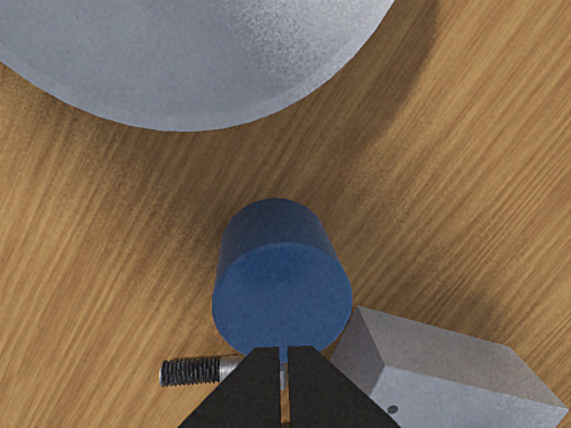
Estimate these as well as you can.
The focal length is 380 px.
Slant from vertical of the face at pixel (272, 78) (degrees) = 29
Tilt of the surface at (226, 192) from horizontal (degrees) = 0
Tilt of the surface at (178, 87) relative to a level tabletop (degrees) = 48
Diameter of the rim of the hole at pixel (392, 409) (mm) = 5
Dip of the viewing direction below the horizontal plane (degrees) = 69
